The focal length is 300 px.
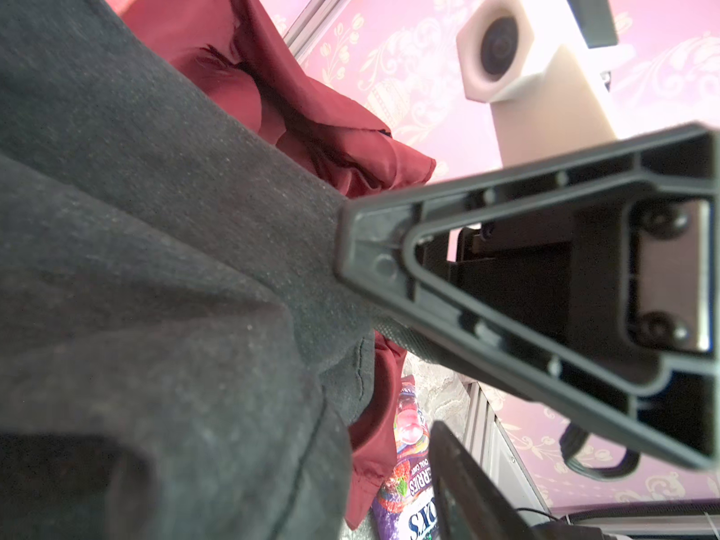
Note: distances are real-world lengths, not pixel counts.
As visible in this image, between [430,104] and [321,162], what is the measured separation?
390mm

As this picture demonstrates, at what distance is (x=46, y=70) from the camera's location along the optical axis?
96 millimetres

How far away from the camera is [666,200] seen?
66 millimetres

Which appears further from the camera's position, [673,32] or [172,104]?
[673,32]

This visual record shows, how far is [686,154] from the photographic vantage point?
6.4 centimetres

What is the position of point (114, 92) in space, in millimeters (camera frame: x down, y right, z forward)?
(-60, -89, 105)

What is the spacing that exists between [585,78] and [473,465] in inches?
4.50

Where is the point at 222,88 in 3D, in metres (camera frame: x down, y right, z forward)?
(-0.091, -0.074, 0.159)

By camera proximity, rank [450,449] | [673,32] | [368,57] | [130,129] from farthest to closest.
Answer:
[368,57] > [673,32] > [130,129] > [450,449]

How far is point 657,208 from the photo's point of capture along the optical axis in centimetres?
6.8

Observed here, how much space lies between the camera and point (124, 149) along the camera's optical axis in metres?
0.104

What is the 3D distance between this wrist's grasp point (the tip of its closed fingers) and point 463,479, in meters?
0.038

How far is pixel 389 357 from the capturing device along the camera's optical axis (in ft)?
0.703

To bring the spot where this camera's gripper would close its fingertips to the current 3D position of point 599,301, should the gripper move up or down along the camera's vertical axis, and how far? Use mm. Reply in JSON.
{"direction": "up", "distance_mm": 43}

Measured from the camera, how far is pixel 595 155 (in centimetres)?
6.3

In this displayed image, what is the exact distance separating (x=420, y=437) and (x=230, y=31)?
0.373 meters

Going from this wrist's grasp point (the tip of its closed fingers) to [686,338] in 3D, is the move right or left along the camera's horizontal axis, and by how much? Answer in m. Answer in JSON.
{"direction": "right", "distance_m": 0.068}

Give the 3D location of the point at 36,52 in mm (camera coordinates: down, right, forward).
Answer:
(-68, -108, 95)

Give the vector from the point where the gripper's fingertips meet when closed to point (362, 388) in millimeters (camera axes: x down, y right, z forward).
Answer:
(17, 7, 90)

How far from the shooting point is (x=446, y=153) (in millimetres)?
545

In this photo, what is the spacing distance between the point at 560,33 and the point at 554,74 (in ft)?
0.037

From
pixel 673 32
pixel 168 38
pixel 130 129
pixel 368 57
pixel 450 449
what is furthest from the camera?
pixel 368 57

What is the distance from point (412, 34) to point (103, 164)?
0.570m

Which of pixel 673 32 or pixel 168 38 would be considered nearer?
pixel 168 38

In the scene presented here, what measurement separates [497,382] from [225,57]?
0.654 feet

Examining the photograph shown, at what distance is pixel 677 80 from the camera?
410mm

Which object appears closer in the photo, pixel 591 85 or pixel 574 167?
pixel 574 167
